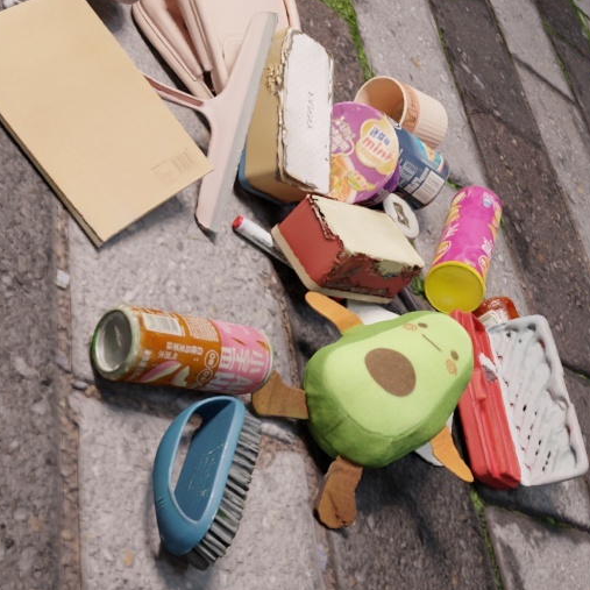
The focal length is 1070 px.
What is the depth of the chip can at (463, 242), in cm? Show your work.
Edges: (475, 185), (449, 313)
True span parallel to the image plane ≈ 16.2 cm
Apparent span = sqrt((475 - 449)^2 + (313 - 185)^2) = 131 px
Distance = focal length * true span / apparent span = 1070 * 16.2 / 131 = 132.3 cm
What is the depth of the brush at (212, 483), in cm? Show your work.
Edges: (235, 397), (191, 565)
True span parallel to the image plane ≈ 12.8 cm
Apparent span = sqrt((235 - 191)^2 + (565 - 397)^2) = 174 px
Distance = focal length * true span / apparent span = 1070 * 12.8 / 174 = 78.7 cm
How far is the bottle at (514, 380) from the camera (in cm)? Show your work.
Edges: (507, 298), (506, 485)
True span parallel to the image plane ≈ 22.0 cm
Apparent span = sqrt((507 - 506)^2 + (485 - 298)^2) = 187 px
Distance = focal length * true span / apparent span = 1070 * 22.0 / 187 = 125.9 cm
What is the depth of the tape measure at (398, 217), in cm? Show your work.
Edges: (384, 195), (419, 234)
True span parallel to the image plane ≈ 6.1 cm
Apparent span = sqrt((419 - 384)^2 + (234 - 195)^2) = 52 px
Distance = focal length * true span / apparent span = 1070 * 6.1 / 52 = 125.5 cm
